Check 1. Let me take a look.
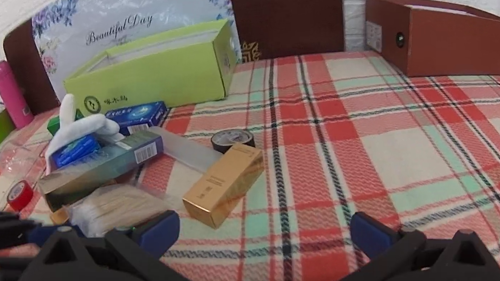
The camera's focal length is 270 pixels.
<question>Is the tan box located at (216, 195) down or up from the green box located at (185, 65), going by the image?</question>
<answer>down</answer>
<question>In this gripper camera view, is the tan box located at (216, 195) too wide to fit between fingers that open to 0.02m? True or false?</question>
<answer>true</answer>
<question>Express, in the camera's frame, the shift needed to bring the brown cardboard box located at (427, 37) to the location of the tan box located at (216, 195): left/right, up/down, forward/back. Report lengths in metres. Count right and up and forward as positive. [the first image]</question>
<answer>(-0.281, -0.201, -0.109)</answer>
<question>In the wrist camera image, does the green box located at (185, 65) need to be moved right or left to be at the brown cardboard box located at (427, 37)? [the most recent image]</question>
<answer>right</answer>
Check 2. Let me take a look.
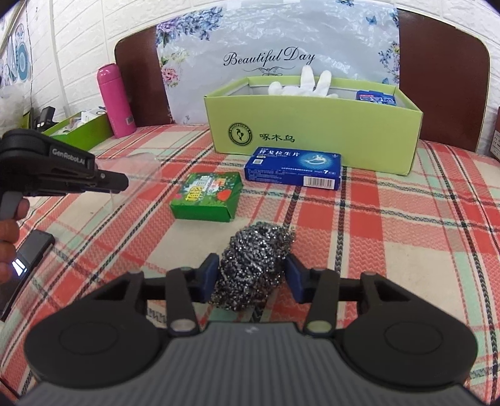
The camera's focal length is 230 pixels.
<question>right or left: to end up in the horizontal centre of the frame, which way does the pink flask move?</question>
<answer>right</answer>
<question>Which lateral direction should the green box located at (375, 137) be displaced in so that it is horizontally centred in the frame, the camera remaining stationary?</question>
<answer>left</answer>
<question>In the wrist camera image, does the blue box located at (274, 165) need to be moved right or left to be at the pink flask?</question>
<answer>left</answer>
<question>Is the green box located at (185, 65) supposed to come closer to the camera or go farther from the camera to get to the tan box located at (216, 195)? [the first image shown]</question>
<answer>closer</answer>
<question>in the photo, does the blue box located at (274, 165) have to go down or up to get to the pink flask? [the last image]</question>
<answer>up</answer>
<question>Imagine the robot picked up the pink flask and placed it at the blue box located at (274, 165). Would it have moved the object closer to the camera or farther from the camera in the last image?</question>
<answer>closer</answer>
